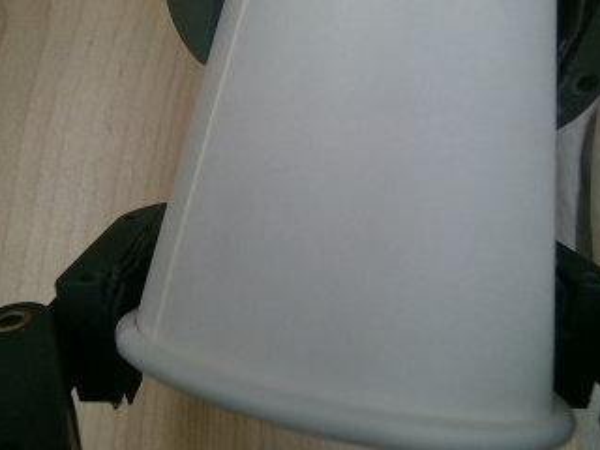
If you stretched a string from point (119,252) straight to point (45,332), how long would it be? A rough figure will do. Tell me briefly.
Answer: Approximately 2 cm.
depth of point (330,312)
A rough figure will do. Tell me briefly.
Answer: Point (330,312) sits about 6 cm away.
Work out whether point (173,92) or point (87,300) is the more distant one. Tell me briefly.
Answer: Point (173,92) is further away.
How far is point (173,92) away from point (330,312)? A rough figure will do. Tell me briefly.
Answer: Straight line: 14 cm.
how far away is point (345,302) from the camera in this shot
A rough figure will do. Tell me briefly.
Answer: Around 6 cm.
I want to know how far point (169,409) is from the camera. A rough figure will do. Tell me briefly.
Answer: About 14 cm from the camera.
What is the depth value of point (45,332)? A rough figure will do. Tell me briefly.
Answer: It's 6 cm away.
